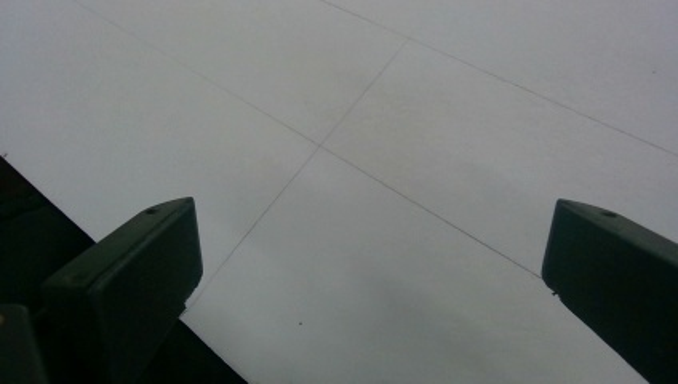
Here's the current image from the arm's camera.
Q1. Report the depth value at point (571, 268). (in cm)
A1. 8.8 centimetres.

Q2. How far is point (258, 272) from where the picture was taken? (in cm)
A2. 16.6 centimetres.

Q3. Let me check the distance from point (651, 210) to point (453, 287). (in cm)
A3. 10.1 centimetres.

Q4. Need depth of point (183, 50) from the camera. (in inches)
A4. 9.0 inches.

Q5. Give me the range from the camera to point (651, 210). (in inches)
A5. 6.4 inches.

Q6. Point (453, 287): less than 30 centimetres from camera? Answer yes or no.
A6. Yes.

